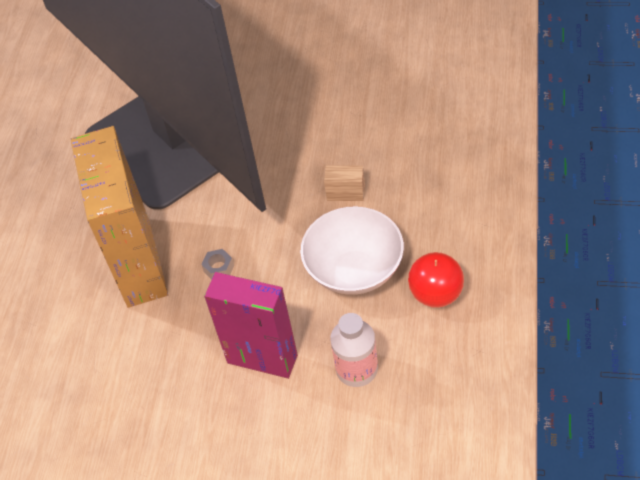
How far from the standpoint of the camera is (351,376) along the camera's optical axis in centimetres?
131.7

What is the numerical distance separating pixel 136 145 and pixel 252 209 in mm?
229

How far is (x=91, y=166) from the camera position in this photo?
133.2cm

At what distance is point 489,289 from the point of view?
1.407 metres

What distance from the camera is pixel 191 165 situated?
5.176 feet

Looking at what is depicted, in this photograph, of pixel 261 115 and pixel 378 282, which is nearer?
pixel 378 282

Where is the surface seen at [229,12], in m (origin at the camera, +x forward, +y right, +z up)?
(1.791, -0.157, 0.395)

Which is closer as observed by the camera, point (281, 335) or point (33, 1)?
point (281, 335)

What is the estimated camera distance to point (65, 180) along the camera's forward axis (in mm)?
1598

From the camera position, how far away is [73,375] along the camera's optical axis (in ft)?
4.560

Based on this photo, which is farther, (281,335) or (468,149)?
(468,149)

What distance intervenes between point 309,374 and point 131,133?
1.718 ft

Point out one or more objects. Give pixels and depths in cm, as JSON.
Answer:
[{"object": "monitor", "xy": [173, 91], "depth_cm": 138.8}, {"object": "bottle", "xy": [354, 351], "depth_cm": 127.3}]

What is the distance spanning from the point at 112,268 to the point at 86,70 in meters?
0.506

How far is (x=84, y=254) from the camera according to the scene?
1.509m

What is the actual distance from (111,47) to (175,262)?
1.076 feet

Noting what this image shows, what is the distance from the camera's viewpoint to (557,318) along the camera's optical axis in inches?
91.05

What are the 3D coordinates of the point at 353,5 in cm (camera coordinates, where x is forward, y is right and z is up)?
(177.1, 5.8, 40.3)
